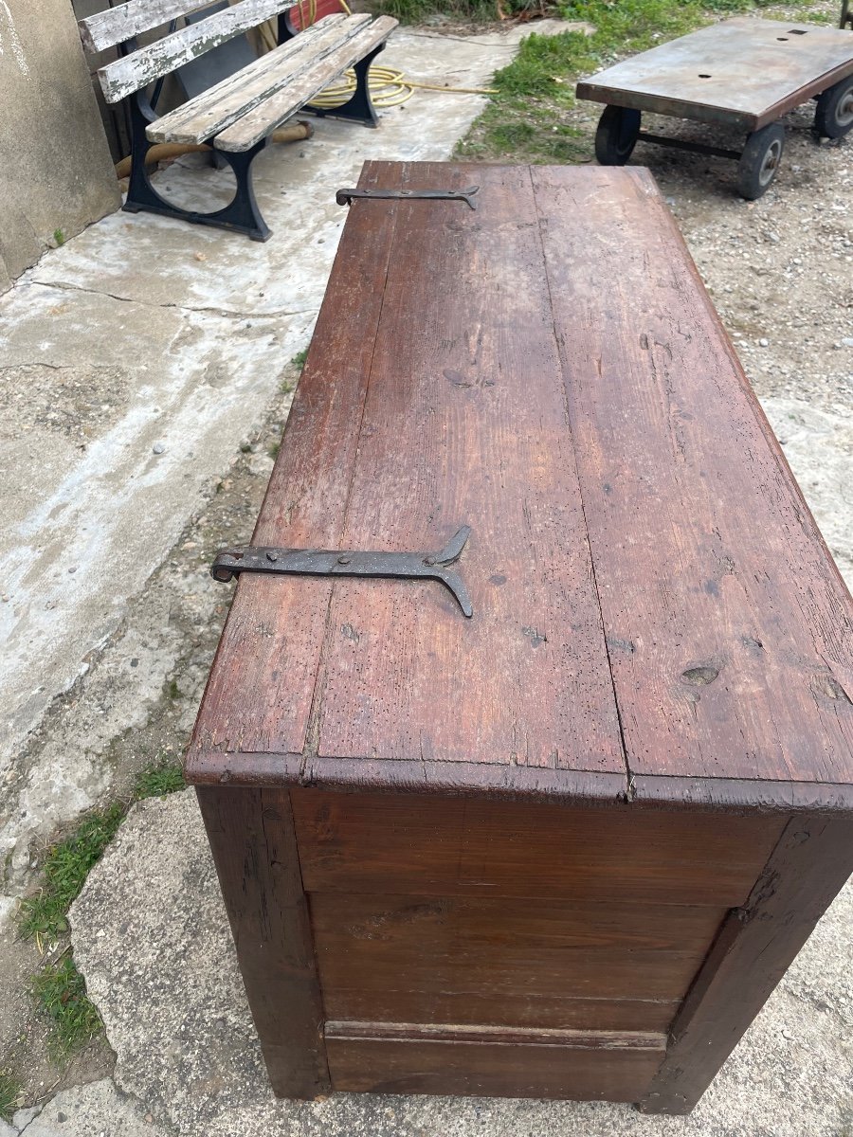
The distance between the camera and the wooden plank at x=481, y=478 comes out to 1.51 m.
